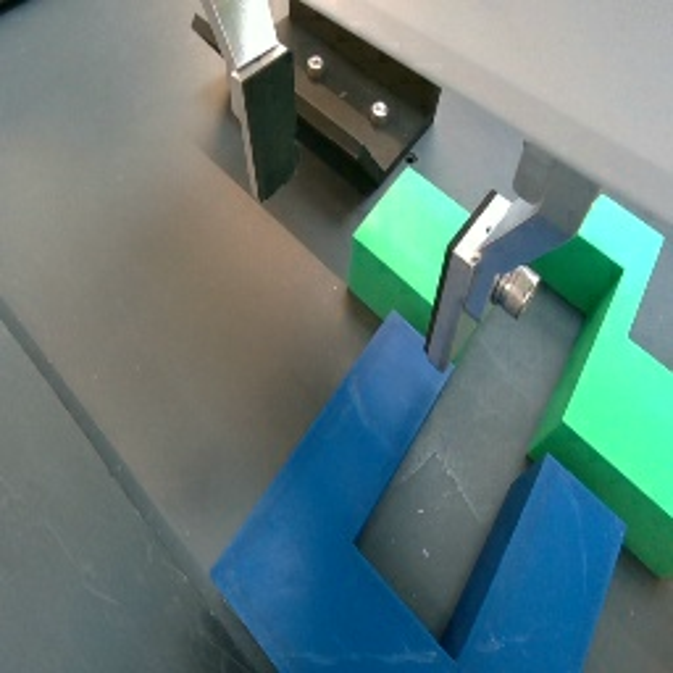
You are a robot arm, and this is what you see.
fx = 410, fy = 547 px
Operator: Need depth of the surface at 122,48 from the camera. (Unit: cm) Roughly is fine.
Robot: ~27 centimeters
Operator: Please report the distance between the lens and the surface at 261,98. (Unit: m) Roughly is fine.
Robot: ~0.15 meters
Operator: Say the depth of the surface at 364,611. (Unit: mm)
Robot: ~125 millimeters
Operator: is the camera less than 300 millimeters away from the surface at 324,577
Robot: yep
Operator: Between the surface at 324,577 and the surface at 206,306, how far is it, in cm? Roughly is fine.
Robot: ~11 centimeters
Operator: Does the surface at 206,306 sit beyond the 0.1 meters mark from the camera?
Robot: yep
